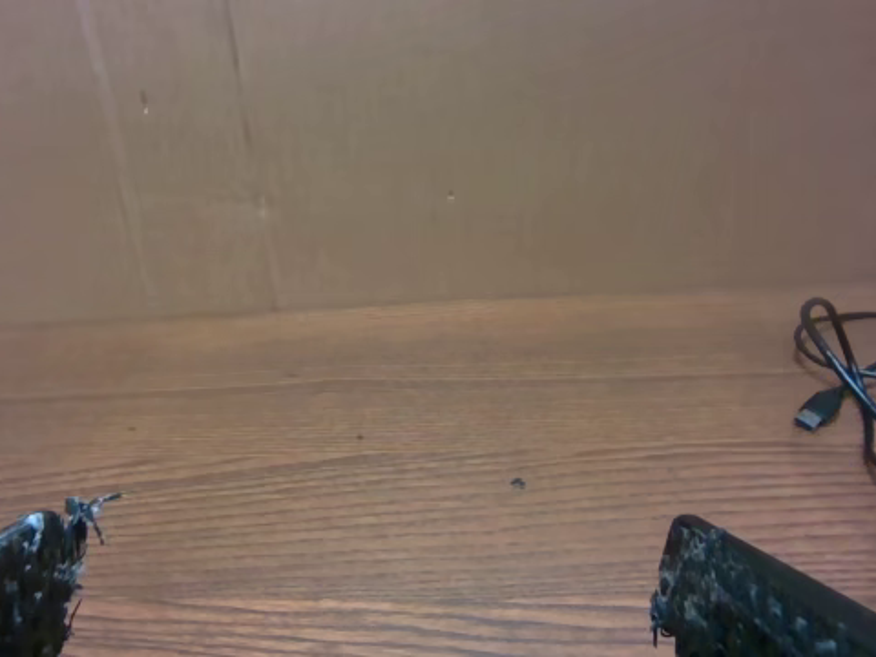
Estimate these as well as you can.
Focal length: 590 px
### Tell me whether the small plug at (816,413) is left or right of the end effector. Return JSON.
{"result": "right"}

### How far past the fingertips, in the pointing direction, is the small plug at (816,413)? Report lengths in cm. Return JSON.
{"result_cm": 26.8}

